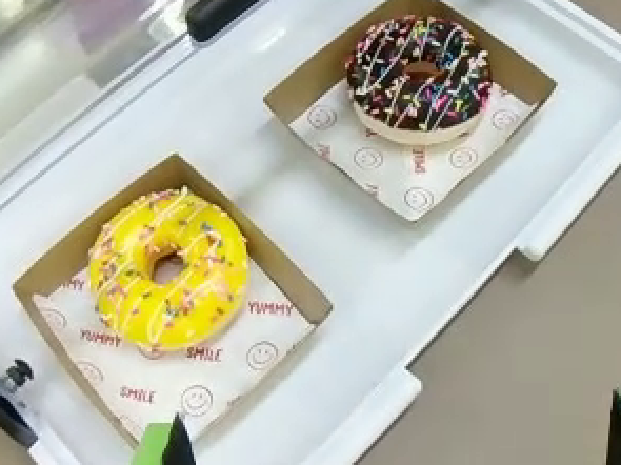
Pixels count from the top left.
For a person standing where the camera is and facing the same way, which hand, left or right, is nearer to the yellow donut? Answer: left
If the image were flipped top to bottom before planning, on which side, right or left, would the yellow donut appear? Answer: left
